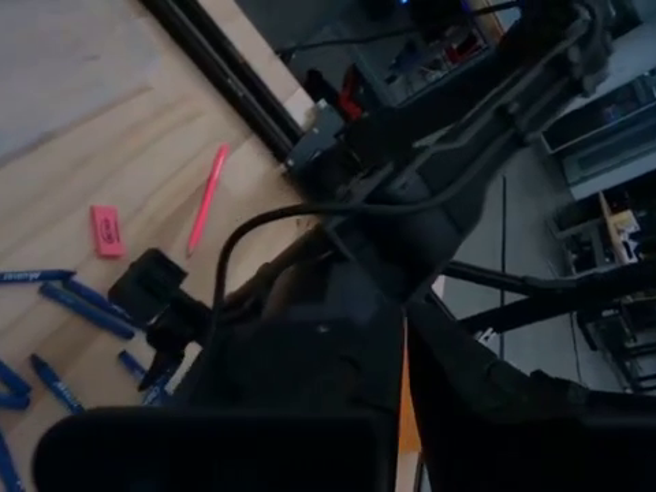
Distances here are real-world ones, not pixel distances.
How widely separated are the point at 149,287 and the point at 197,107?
0.33m

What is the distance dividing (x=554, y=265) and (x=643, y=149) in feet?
6.07

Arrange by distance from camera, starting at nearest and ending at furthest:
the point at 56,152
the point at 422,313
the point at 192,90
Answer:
the point at 422,313 < the point at 56,152 < the point at 192,90

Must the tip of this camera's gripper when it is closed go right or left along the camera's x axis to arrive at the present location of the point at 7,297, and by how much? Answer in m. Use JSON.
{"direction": "left", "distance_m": 0.256}

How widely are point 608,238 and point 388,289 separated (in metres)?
5.75

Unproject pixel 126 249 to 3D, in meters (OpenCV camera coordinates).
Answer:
(-0.186, 0.003, 0.429)

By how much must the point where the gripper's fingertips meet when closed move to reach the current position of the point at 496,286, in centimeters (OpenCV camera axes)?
(24.3, 4.3, 56.0)

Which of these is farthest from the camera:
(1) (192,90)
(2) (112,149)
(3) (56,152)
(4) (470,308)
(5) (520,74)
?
(4) (470,308)

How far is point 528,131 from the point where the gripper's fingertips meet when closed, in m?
0.25

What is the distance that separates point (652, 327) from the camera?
4390 millimetres

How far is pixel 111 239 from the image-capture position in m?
0.42

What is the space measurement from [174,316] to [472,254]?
10.562 feet

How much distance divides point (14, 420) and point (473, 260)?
10.654ft

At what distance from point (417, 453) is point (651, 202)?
18.914 feet

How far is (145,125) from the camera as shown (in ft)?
1.64

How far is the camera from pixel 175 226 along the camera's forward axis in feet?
1.57

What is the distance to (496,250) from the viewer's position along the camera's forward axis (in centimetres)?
376.7

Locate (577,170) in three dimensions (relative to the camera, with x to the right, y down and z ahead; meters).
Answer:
(3.244, -0.989, 5.466)

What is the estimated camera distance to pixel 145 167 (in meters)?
0.48

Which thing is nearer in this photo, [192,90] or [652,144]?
[192,90]

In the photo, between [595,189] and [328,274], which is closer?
[328,274]

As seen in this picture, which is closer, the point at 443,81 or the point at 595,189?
the point at 443,81

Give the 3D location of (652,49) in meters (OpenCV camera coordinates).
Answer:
(3.778, -2.291, 4.797)

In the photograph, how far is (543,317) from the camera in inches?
26.38

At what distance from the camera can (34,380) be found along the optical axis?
1.116ft

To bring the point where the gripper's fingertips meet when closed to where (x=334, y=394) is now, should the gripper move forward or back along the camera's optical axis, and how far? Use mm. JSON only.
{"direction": "back", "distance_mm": 45}

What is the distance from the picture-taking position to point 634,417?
0.111 ft
